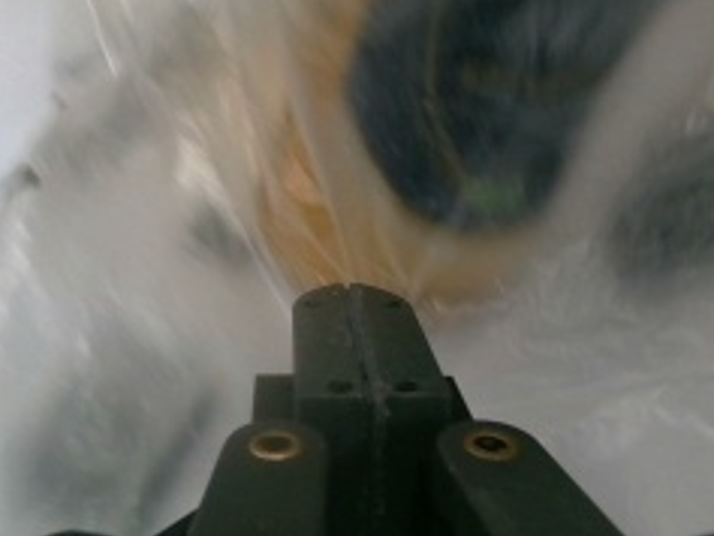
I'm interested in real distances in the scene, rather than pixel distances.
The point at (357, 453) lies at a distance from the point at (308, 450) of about 12 mm.
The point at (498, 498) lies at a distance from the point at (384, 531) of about 21 mm.
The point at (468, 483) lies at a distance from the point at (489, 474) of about 3 mm.
